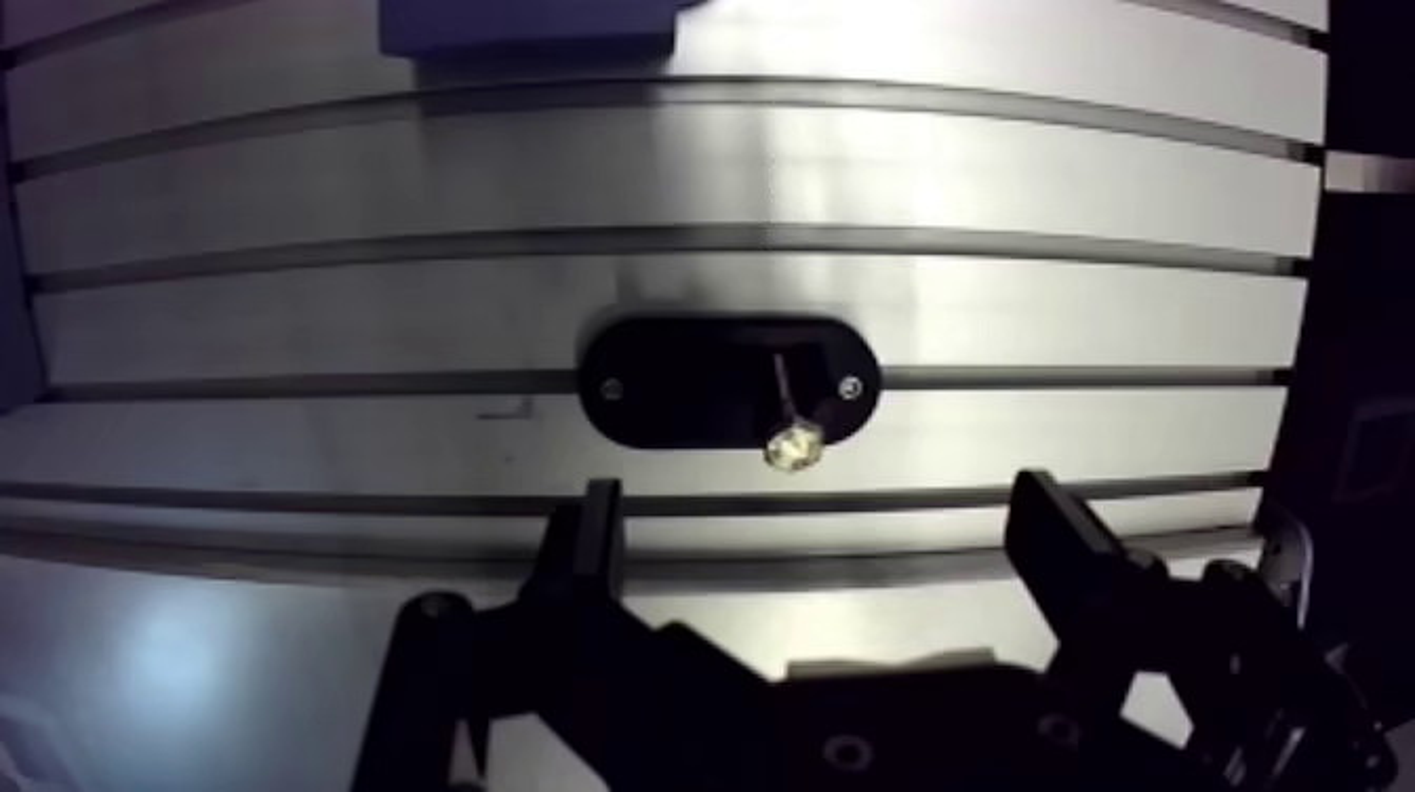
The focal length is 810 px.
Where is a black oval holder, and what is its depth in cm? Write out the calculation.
Location: (681, 378)
Edge pixels: (578, 382), (881, 382)
Size in the image = 881 − 578 = 303 px
Physical size ≈ 10.4 cm
Distance from the camera = focal length × physical size / size in the image = 810 × 10.4 / 303 = 27.8 cm
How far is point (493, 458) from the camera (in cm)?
29.4
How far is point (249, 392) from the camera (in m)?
0.287
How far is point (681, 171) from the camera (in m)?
0.258
